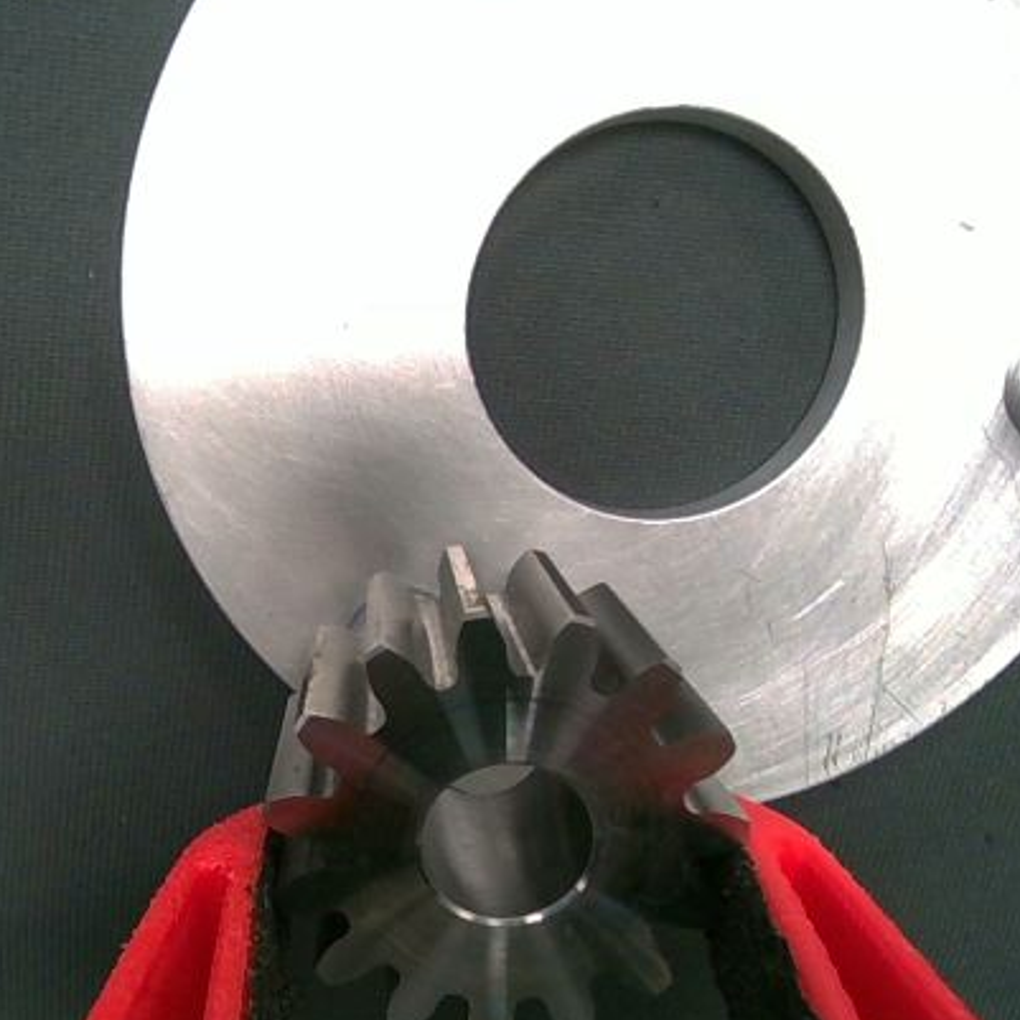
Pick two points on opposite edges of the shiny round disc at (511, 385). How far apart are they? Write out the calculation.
Real size ≈ 10.7 cm
Endpoints: (133, 385), (1000, 385)
Apparent size = 1000 - 133 = 867 px
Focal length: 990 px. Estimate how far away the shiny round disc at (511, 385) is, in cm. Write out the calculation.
Distance = focal length × real size / apparent size = 990 × 10.7 / 867 = 12.2 cm
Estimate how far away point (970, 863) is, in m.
0.148
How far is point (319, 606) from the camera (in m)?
0.124
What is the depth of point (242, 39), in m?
0.109
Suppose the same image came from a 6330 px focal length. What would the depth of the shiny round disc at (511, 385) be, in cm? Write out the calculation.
Distance = focal length × real size / apparent size = 6330 × 10.7 / 867 = 78.1 cm
